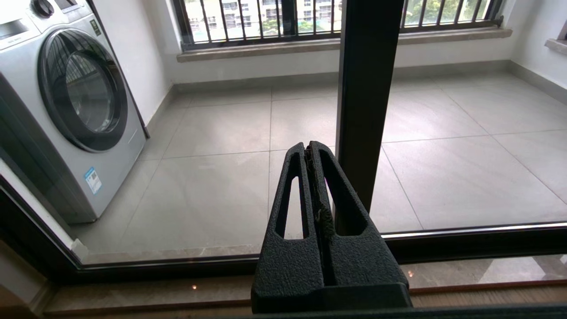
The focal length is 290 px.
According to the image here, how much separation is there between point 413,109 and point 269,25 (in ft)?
4.107

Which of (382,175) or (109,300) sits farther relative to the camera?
(382,175)

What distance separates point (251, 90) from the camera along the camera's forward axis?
2.070 meters

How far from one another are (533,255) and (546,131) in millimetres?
808

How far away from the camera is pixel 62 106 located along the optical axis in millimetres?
1029

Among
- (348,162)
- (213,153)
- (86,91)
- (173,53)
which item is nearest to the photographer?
(348,162)

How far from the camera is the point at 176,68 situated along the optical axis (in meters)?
2.172

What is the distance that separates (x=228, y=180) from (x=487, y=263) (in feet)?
3.699

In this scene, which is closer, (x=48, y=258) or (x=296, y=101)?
(x=48, y=258)

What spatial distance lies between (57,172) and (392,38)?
1.237 metres

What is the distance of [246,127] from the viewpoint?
68.64 inches

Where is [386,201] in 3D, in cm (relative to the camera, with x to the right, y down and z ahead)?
(43.8, 17.4, 121.9)

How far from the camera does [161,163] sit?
5.198ft

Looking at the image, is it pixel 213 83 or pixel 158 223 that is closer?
pixel 158 223

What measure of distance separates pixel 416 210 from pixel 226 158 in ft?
3.162

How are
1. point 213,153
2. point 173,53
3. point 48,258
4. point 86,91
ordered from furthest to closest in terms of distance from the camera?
1. point 173,53
2. point 213,153
3. point 86,91
4. point 48,258

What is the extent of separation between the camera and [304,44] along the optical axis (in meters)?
2.035

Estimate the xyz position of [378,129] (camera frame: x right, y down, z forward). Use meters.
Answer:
(0.219, -0.076, 0.668)

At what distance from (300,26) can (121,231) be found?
1.839 metres

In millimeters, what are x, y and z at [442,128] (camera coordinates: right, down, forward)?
(857, -180, 1538)

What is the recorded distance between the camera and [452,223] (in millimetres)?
1127

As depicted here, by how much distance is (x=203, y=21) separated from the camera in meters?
2.170

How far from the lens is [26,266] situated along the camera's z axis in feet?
3.016
